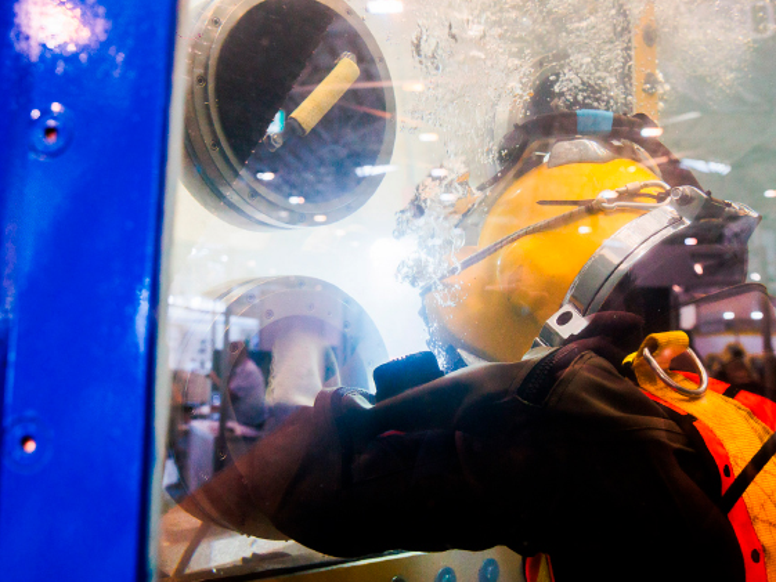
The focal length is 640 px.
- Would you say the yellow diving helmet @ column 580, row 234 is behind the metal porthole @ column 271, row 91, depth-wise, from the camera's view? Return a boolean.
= True
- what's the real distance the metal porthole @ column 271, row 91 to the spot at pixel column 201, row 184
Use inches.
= 4.6
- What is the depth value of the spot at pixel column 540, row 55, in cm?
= 106.8
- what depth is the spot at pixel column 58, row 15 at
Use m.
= 0.420
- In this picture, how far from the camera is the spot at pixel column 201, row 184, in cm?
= 63.5
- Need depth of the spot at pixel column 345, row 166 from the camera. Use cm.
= 71.6
